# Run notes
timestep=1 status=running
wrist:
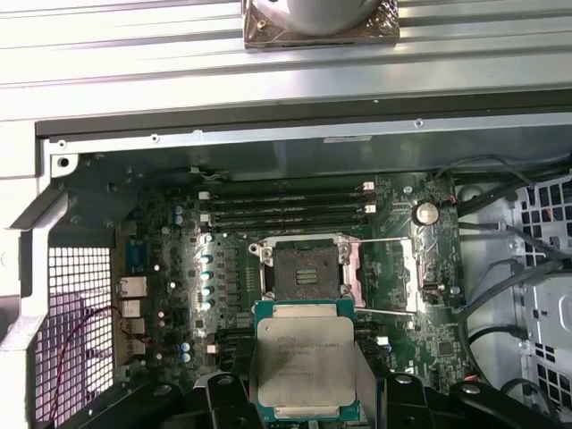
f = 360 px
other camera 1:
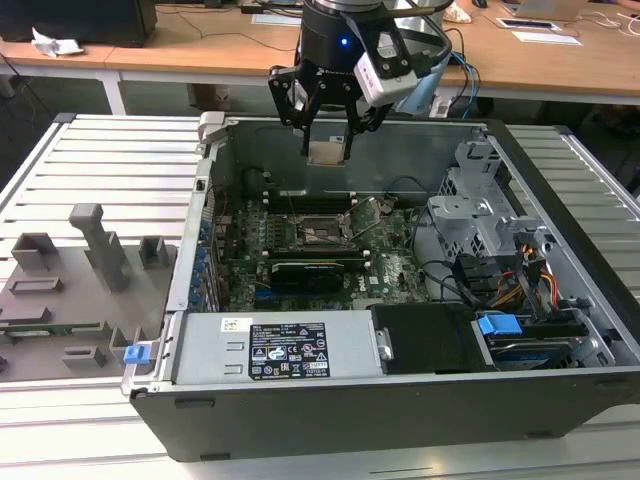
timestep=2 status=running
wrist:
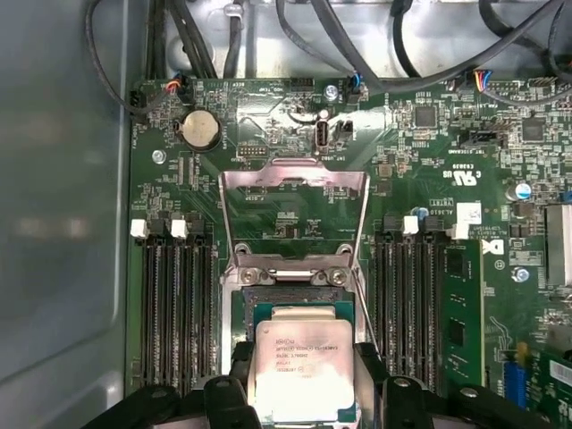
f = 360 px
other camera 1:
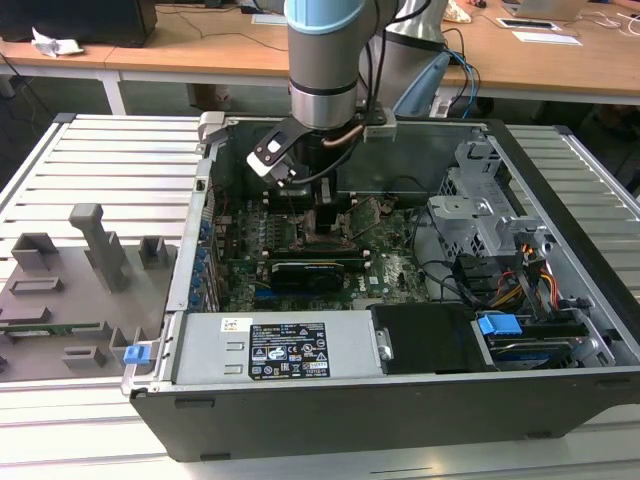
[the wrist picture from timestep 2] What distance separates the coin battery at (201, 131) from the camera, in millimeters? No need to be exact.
Approximately 190 mm.
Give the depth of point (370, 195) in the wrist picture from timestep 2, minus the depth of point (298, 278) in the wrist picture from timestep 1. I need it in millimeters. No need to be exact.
-130 mm.
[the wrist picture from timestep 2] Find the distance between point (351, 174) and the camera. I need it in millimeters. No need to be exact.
Approximately 142 mm.
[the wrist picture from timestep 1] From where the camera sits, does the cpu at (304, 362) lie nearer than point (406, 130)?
Yes.
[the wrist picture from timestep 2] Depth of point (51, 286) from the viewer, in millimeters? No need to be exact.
Approximately 136 mm.
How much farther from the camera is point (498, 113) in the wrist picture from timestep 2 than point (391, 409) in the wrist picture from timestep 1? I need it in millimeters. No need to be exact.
95 mm.
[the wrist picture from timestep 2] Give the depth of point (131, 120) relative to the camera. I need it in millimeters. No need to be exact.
Approximately 196 mm.
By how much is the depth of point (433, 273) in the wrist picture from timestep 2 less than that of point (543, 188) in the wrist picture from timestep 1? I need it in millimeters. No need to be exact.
116 mm.
